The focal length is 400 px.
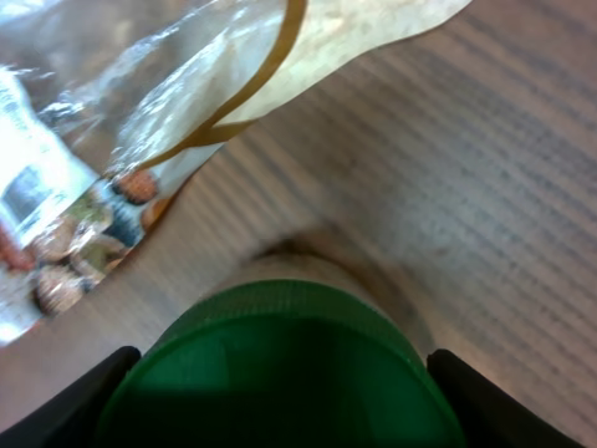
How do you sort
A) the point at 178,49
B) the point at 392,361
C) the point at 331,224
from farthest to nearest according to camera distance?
the point at 331,224, the point at 178,49, the point at 392,361

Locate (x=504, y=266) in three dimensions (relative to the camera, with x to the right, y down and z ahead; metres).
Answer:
(0.074, 0.015, 0.144)

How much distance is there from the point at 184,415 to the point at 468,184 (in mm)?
119

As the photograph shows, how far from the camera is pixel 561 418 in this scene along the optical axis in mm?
146

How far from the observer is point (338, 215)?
0.493ft

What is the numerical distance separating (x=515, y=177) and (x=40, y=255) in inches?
6.64

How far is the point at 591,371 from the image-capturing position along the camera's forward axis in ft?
0.471

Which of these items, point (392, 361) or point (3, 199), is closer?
point (392, 361)

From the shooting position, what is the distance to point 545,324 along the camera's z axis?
0.144 m

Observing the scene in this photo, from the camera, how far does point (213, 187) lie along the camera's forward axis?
0.510 ft

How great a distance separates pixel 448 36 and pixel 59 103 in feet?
0.432

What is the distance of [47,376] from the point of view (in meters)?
0.172

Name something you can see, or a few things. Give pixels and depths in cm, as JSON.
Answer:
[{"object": "green cap", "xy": [279, 361], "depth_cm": 6.8}]

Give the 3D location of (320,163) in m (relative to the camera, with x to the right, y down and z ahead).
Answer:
(0.008, -0.022, 0.150)

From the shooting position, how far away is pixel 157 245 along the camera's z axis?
160 mm

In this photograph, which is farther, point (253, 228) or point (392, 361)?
point (253, 228)

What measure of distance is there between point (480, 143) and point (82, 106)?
13.4 centimetres

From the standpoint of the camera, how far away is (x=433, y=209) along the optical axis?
0.478ft
